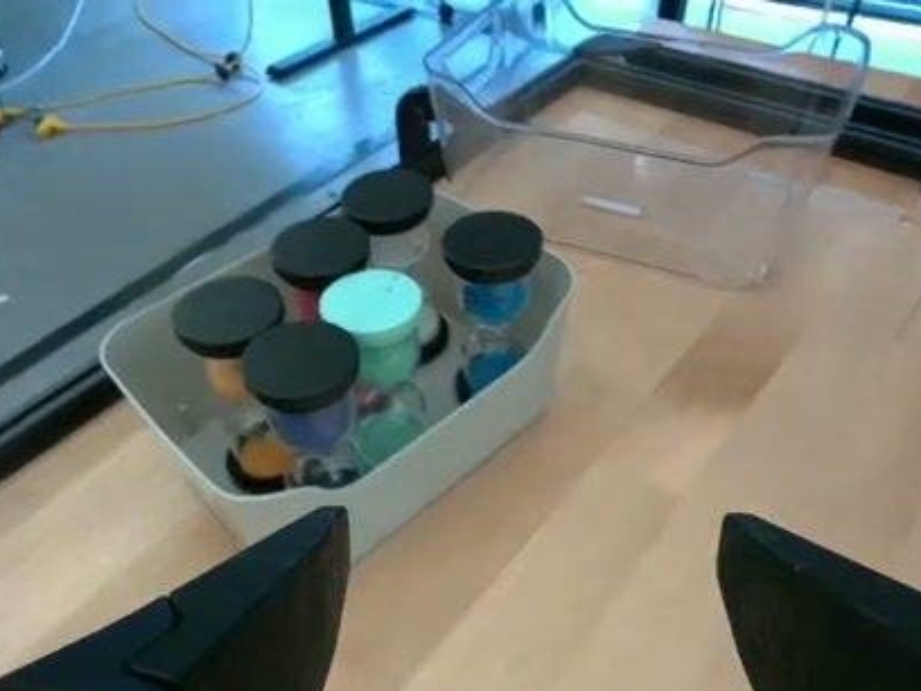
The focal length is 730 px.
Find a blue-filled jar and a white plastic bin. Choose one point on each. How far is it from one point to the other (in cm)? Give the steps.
Blue-filled jar: pixel (303, 357), depth ≈ 28.8 cm
White plastic bin: pixel (152, 364), depth ≈ 35.4 cm
Offset in the image plane ≈ 8.8 cm
Depth offset = 35.4 − 28.8 = 6.6 cm
Straight-line distance = √(offset in the image plane² + depth offset²) = √(8.8² + 6.6²) = 11.0 cm
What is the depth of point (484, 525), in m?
0.353
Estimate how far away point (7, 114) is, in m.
2.594
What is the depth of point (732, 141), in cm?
59.2
